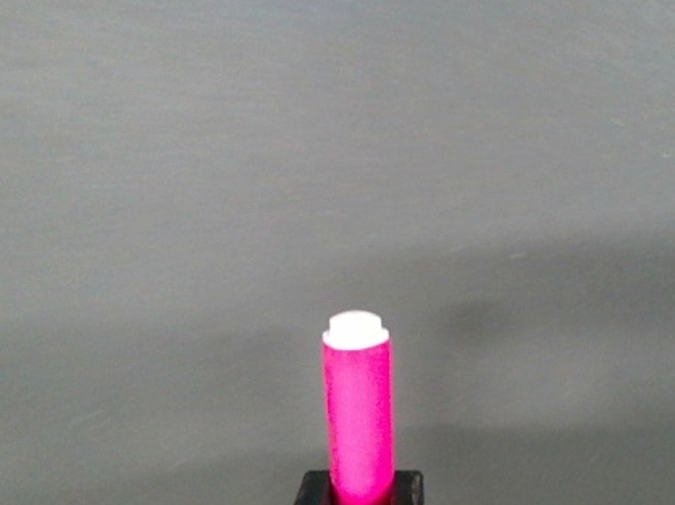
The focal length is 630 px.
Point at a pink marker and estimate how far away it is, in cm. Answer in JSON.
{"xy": [357, 347], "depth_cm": 13.3}
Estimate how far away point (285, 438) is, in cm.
20.5
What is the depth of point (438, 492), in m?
0.21
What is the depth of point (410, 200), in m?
0.19
